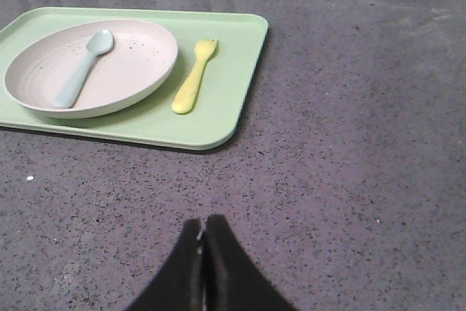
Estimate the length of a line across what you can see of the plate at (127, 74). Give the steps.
Real span ~ 19.0 cm
Opposite edges: (7, 91), (177, 48)
Span in pixels = sqrt((177 - 7)**2 + (91 - 48)**2) = 175 px
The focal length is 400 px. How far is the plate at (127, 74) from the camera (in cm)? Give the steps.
Distance from the camera = focal length * real span / span in pixels = 400 * 19.0 / 175 = 43.4 cm
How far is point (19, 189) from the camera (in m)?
0.358
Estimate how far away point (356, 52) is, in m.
0.475
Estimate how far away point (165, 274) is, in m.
0.083
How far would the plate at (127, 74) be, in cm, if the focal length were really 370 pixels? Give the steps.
Distance from the camera = focal length * real span / span in pixels = 370 * 19.0 / 175 = 40.2 cm
